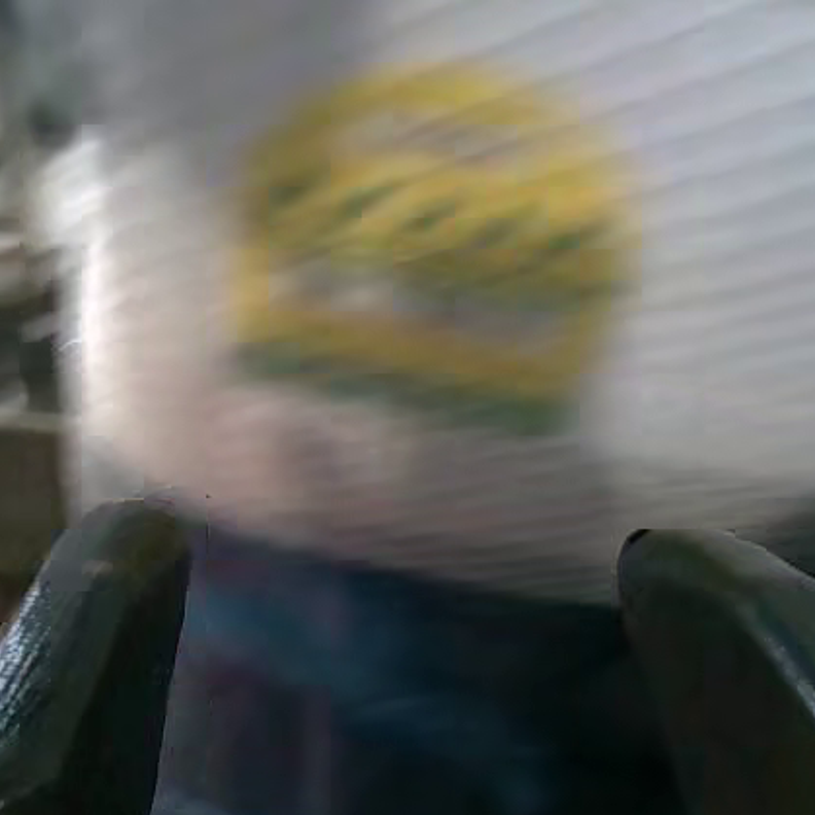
### Edge to edge, how wide is the blurred yellow sticker at column 438, row 242, in cm? A rough figure will do. Digits only.
8

